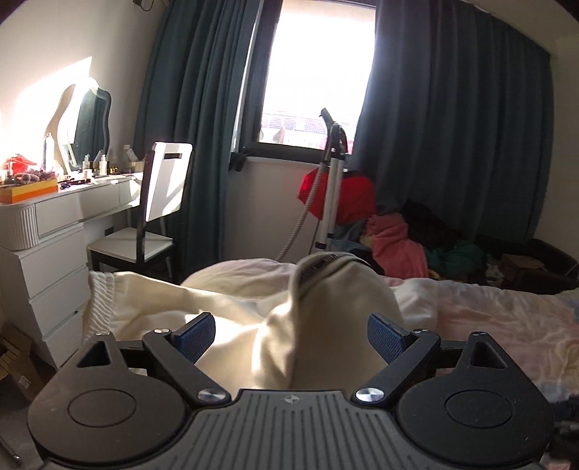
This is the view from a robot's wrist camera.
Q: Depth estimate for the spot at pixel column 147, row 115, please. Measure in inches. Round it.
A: Around 61 inches.
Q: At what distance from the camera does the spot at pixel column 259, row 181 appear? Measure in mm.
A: Around 1716 millimeters.
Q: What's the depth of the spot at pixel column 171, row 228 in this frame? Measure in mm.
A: Around 1733 millimeters.
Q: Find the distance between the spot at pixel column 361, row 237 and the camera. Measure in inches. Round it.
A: Around 58 inches.
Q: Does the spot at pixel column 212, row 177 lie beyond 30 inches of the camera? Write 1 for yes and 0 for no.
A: 1
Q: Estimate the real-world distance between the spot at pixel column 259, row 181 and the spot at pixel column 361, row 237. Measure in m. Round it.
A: Around 0.75 meters.
